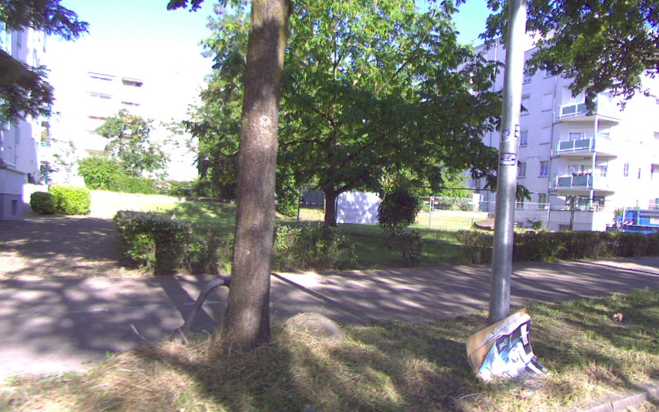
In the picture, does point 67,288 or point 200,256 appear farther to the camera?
point 200,256

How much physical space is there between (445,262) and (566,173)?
99.9ft

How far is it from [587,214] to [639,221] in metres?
11.4

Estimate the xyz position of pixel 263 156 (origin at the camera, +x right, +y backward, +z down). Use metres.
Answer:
(-0.52, -3.64, -0.37)

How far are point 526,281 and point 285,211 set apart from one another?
75.1 ft

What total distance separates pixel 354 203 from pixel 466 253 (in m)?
12.9

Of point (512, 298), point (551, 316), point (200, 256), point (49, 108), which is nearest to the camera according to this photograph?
point (551, 316)

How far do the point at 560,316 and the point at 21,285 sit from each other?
7685 millimetres

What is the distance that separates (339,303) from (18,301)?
415 cm

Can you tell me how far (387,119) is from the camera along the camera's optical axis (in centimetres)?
1069

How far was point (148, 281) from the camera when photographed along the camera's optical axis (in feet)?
24.2

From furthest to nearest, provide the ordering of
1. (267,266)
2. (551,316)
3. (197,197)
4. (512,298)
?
(197,197), (512,298), (551,316), (267,266)

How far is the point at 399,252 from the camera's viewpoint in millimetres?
12823

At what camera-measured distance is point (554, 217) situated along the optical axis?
125ft

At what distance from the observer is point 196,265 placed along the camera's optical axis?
29.2 feet

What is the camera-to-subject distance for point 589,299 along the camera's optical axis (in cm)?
778

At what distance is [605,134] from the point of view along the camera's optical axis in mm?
38232

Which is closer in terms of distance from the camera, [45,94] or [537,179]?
[45,94]

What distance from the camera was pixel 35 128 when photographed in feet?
108

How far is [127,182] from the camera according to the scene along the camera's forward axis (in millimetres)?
43748

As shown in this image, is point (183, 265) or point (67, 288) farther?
point (183, 265)

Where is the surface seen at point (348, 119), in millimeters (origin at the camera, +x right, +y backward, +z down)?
(413, -9926, -1754)

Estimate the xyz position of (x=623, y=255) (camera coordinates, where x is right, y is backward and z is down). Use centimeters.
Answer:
(1012, -1599, 164)
